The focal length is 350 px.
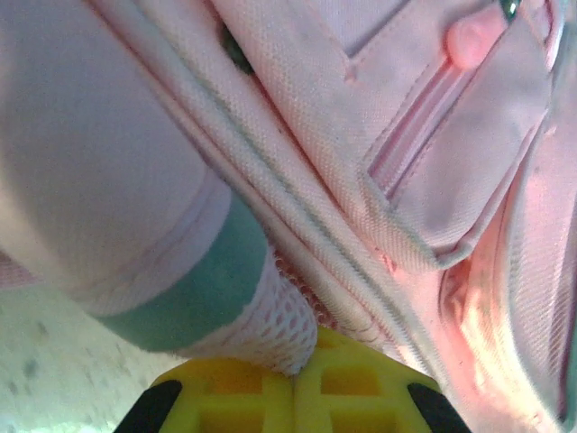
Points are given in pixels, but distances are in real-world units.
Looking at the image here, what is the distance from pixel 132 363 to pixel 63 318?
31mm

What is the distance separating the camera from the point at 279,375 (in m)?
0.07

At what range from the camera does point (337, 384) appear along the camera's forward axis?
0.07 metres

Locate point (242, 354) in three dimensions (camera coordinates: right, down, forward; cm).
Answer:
(-0.8, 2.4, 6.1)

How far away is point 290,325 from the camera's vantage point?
0.06 metres

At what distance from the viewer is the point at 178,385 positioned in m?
0.06

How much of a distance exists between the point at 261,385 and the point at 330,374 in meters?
0.01

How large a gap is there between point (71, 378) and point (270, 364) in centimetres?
9.1

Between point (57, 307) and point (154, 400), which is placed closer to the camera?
point (154, 400)

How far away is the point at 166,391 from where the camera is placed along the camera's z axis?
0.198ft

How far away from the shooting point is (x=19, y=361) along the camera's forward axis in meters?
0.11

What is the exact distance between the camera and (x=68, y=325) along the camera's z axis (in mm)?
115

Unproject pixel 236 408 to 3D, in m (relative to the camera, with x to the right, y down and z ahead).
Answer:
(-0.009, 0.032, 0.058)

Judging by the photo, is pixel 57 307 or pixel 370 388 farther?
pixel 57 307

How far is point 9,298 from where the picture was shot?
10.4 cm

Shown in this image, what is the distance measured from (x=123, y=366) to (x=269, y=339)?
0.09 meters
